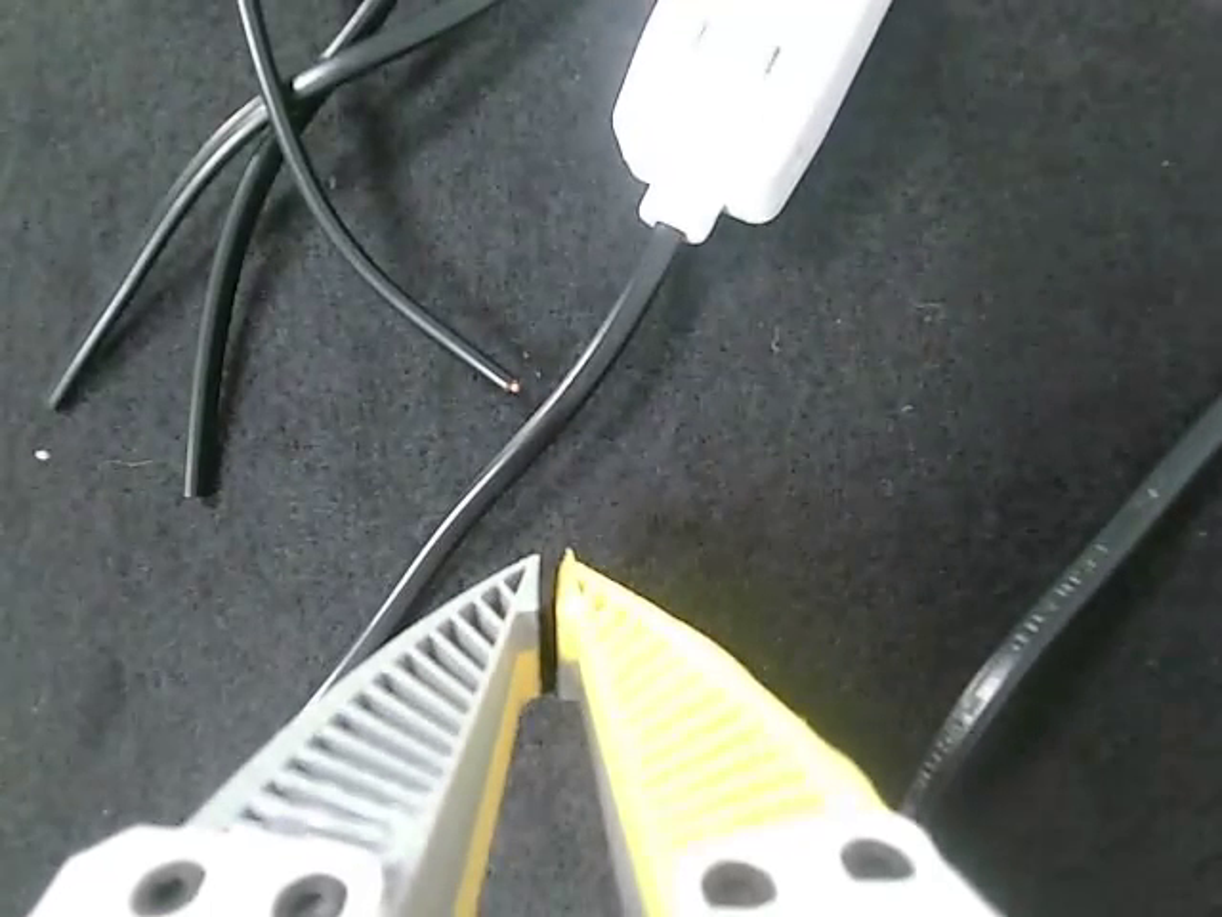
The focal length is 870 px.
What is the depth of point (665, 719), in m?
0.10
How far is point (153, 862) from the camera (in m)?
0.07
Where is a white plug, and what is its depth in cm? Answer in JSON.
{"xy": [736, 85], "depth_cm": 12.7}
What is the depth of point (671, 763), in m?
0.09
